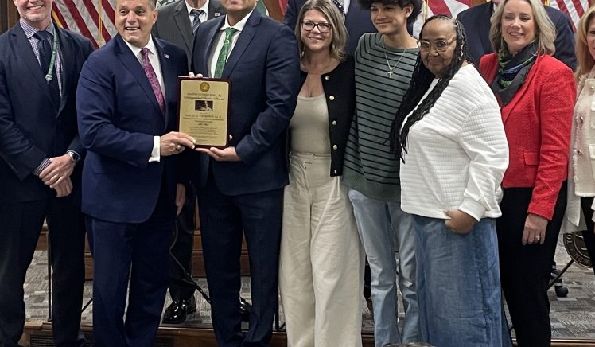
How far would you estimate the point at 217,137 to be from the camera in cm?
377

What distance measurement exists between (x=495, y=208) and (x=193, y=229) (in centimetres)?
191

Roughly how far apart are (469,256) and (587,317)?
161 cm

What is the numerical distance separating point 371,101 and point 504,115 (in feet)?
1.56

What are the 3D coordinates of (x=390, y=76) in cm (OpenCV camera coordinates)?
(33, -34, 357)

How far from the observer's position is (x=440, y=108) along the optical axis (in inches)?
130

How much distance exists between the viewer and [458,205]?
3.31 metres

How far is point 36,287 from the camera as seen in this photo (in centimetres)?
532

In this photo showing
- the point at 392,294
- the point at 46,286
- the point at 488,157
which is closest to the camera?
the point at 488,157

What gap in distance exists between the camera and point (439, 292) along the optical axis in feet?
11.1

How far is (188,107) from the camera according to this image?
3.75m

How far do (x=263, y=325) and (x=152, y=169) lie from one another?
760 mm

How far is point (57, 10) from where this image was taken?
780 centimetres

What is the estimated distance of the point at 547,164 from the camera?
333cm

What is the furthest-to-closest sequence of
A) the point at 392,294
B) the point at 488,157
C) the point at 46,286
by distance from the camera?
1. the point at 46,286
2. the point at 392,294
3. the point at 488,157

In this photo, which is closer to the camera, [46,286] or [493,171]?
[493,171]

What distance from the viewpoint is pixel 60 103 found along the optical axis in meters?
3.94

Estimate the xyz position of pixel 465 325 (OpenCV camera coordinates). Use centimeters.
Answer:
(55, 50, 336)

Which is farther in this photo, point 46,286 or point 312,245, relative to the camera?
point 46,286

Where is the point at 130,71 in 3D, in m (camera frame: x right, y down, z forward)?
(-0.62, -0.38, 3.79)

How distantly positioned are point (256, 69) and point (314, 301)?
935 millimetres

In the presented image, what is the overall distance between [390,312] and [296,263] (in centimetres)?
41
